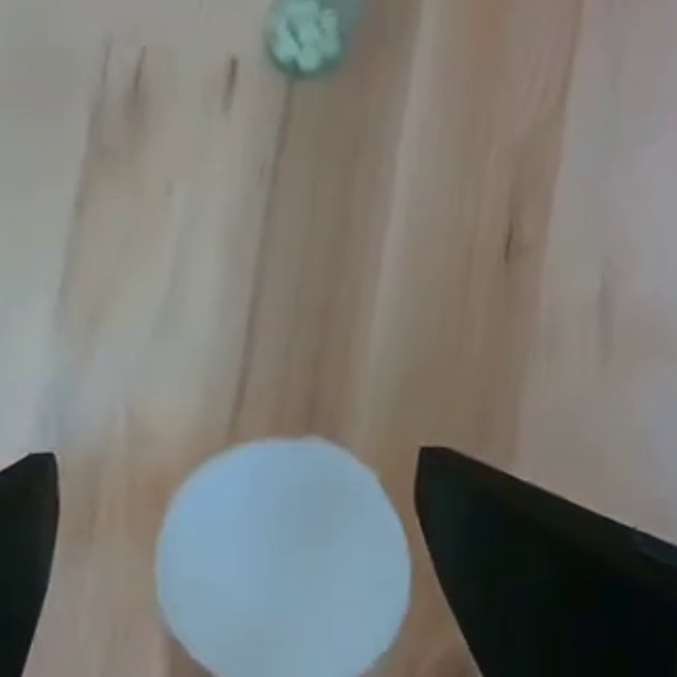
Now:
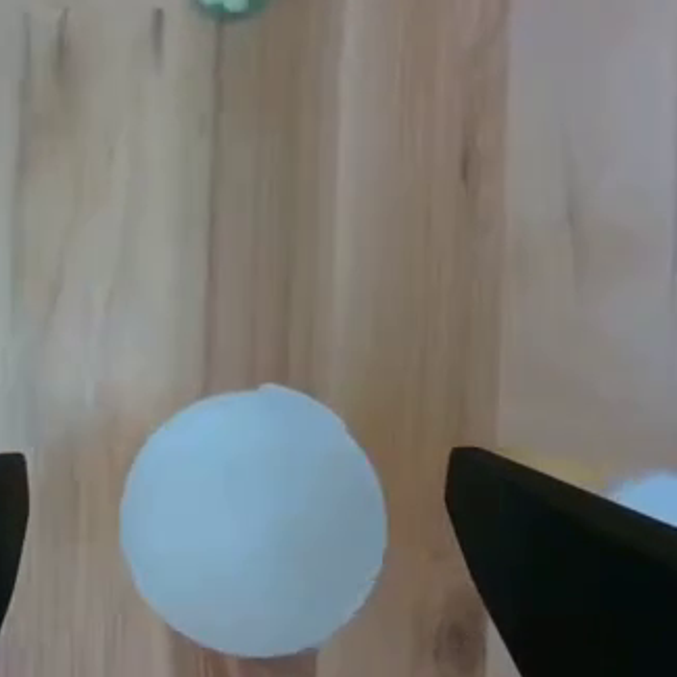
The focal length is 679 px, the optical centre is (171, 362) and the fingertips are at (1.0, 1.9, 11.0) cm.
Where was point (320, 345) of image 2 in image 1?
[352, 398]
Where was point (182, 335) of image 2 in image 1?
[218, 374]
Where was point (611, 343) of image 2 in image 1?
[627, 432]
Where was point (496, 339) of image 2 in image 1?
[518, 414]
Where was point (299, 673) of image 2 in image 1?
out of view
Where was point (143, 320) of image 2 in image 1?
[181, 355]
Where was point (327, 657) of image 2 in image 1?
out of view
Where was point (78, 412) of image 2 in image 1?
[108, 438]
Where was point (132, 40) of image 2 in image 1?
[205, 85]
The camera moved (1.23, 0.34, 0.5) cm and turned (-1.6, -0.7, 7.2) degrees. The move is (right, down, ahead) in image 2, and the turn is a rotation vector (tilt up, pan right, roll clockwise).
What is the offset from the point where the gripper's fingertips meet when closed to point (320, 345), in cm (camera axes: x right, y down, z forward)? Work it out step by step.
Match in image 1: (352, 398)
Lens distortion: small
Without the rotation = (352, 398) rotated by (1.6, 0.7, -7.2) degrees = (363, 356)
Shift in x = 363 - 320 = 43 px
Pixels from centre = 363 - 171 = 192 px
Depth = (focal length · move right - pixels from centre · move ahead) / shift = (679 · 1.23 - 192 · 0.5) / 43 = (835.17 - 96) / 43 = 739.17 / 43 = 17.2 cm
Right of the camera = (x - centre x) · depth / focal length = (320 - 171) · 17.2 / 679 = 3.8 cm
Down from the camera = (y - centre y) · depth / focal length = (345 - 362) · 17.2 / 679 = -0.4 cm
Offset = (right, down, depth) - fingertips = (3.8, -0.4, 17.2) - (1.0, 1.9, 11.0) = (2.8, -2.3, 6.2) cm
Between the fingers? no
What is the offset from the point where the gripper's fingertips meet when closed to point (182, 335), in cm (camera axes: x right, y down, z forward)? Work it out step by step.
Match in image 1: (218, 374)
Lens distortion: small
Without the rotation = (218, 374) rotated by (1.6, 0.7, -7.2) degrees = (226, 349)
Shift in x = 226 - 182 = 44 px
Pixels from centre = 226 - 171 = 55 px
Depth = (focal length · move right - pixels from centre · move ahead) / shift = (679 · 1.23 - 55 · 0.5) / 44 = (835.17 - 27.5) / 44 = 807.67 / 44 = 18.4 cm
Right of the camera = (x - centre x) · depth / focal length = (182 - 171) · 18.4 / 679 = 0.3 cm
Down from the camera = (y - centre y) · depth / focal length = (335 - 362) · 18.4 / 679 = -0.7 cm
Offset = (right, down, depth) - fingertips = (0.3, -0.7, 18.4) - (1.0, 1.9, 11.0) = (-0.7, -2.6, 7.4) cm
Between the fingers? no
